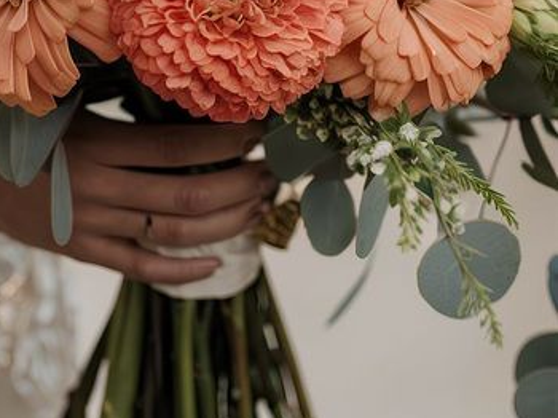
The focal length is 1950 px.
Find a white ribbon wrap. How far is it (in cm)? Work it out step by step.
Location: (225, 273)
Edges: (155, 286), (260, 259)
Span in the image = √((260 - 155)² + (286 - 259)²) = 108 px
Real span ≈ 6.7 cm
Depth = focal length × real span / span in the image = 1950 × 6.7 / 108 = 121.0 cm
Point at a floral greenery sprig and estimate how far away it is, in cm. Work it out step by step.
Location: (408, 179)
Edges: (326, 86), (501, 339)
Span in the image = √((501 - 326)² + (339 - 86)²) = 308 px
Real span ≈ 16.0 cm
Depth = focal length × real span / span in the image = 1950 × 16.0 / 308 = 101.3 cm
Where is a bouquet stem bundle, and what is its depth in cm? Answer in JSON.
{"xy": [188, 404], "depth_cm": 122.5}
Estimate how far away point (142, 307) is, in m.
1.245
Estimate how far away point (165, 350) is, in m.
1.256
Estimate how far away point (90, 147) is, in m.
1.136
